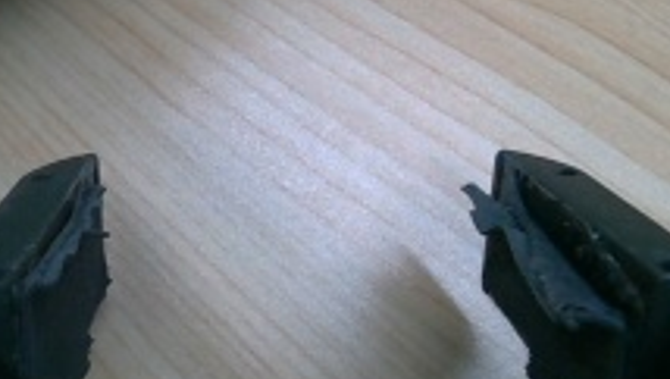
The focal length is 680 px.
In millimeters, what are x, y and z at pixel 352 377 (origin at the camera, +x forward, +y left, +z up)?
(109, -2, -29)

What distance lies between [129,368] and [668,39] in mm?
128

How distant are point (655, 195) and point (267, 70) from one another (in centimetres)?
7.6

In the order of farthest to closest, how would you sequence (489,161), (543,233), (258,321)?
(489,161) > (258,321) > (543,233)

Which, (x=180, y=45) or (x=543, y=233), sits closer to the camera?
(x=543, y=233)

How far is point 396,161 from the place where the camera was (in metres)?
0.13

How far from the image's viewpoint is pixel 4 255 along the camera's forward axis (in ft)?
0.21

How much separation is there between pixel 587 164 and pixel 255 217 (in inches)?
2.54

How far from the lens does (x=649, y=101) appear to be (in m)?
0.14

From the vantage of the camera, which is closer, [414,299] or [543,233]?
[543,233]

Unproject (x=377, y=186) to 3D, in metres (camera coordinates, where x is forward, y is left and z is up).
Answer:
(0.123, -0.007, 0.001)

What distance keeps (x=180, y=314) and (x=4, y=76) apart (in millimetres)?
53

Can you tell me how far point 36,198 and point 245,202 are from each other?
0.04 m

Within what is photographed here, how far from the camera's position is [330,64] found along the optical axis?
0.13 meters

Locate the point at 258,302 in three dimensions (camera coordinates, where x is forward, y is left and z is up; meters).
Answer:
(0.110, 0.013, -0.018)

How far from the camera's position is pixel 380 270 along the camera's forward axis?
0.12 meters

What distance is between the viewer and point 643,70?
0.15 metres

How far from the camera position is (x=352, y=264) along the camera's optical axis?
0.12 meters

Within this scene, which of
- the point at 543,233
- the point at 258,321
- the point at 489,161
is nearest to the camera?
the point at 543,233

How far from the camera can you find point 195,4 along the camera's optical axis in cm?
12.9

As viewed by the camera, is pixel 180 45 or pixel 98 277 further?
pixel 180 45

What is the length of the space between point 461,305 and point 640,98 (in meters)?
0.06

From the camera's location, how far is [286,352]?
0.354 feet
